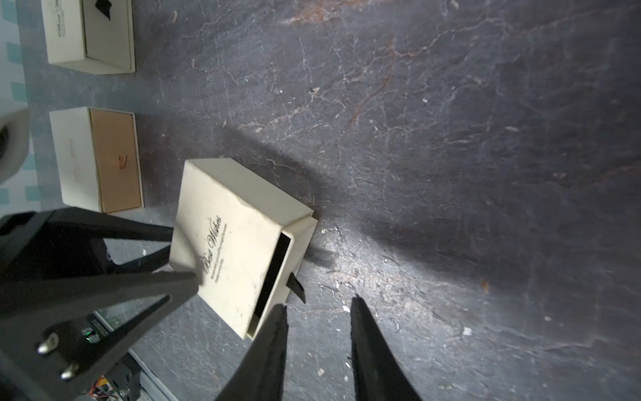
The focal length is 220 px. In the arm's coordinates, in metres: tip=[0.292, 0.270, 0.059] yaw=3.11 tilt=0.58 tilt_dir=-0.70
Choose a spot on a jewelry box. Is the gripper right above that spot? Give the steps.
Jewelry box: at (228, 242)
Spot straight below the gripper: (352, 274)
Offset right in the image ≈ -0.065 m
Offset up in the image ≈ 0.020 m
Image right, in the arm's axes = (cos(yaw), sin(yaw)) = (cos(3.11), sin(3.11)) = (-1.000, 0.032)
Image up, in the arm's axes = (-sin(yaw), cos(yaw)) = (-0.032, -1.000)
Move = offset right * image right + offset up * image up = -0.065 * (-1.000, 0.032) + 0.020 * (-0.032, -1.000) = (0.064, -0.022) m
Target = tip + move = (0.292, 0.270) + (0.064, -0.022) = (0.356, 0.248) m
Distance to move = sqrt(0.064^2 + (-0.022)^2) = 0.068 m
Lined up (within 0.02 m)? 0.068 >= 0.02, so no
